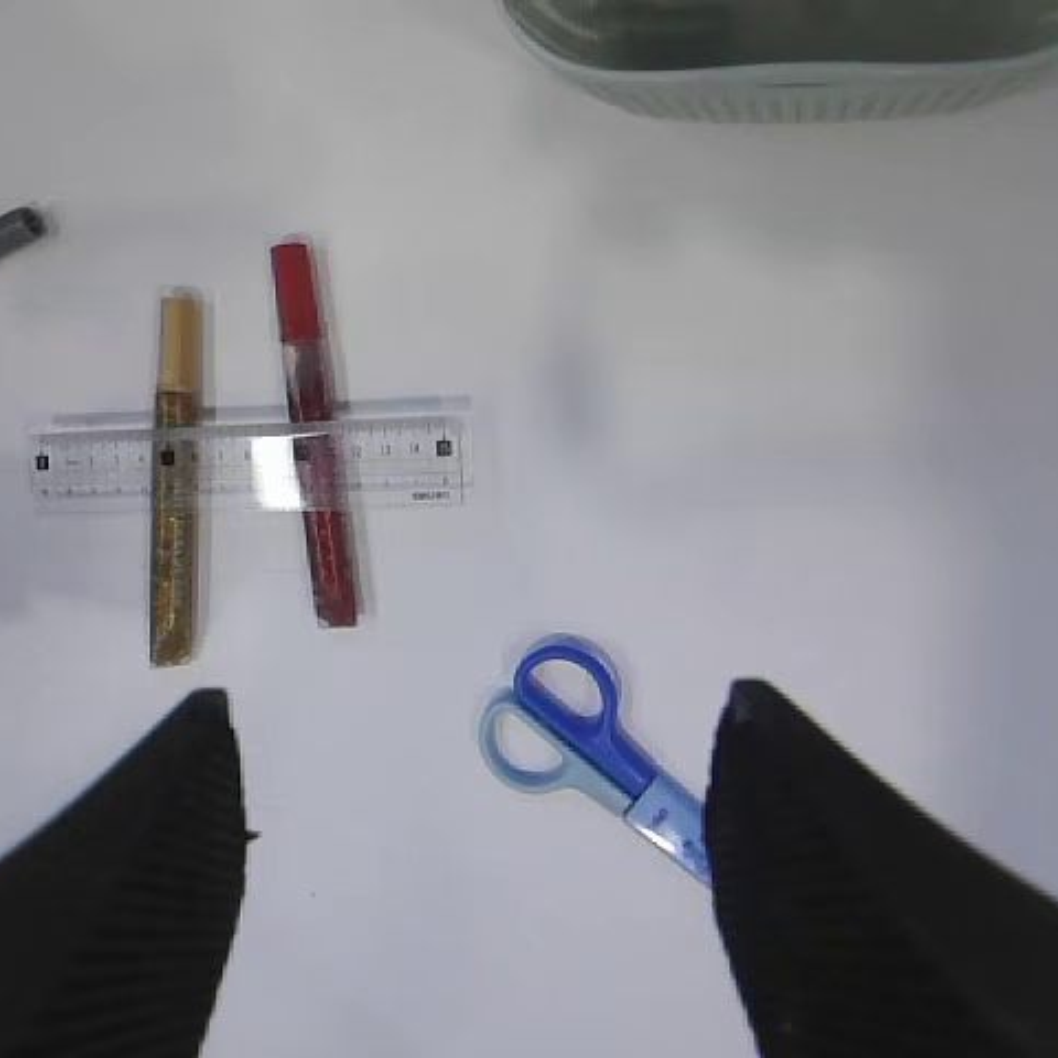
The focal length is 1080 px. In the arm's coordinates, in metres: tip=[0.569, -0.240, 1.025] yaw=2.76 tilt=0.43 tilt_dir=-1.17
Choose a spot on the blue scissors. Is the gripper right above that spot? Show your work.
Blue scissors: at (602, 765)
Spot straight below the gripper: (676, 477)
Offset right in the picture: about -0.021 m
Offset up in the picture: about -0.092 m
Picture right, in the arm's axes = (cos(yaw), sin(yaw)) = (cos(2.76), sin(2.76)) = (-0.928, 0.372)
Picture up, in the arm's axes = (-sin(yaw), cos(yaw)) = (-0.372, -0.928)
Move = offset right * picture right + offset up * picture up = -0.021 * (-0.928, 0.372) + (-0.092) * (-0.372, -0.928) = (0.054, 0.078) m
Target = tip + move = (0.569, -0.240) + (0.054, 0.078) = (0.623, -0.162) m
Distance to move = sqrt(0.054^2 + 0.078^2) = 0.095 m
Lined up (within 0.02 m)? 0.095 >= 0.02, so no
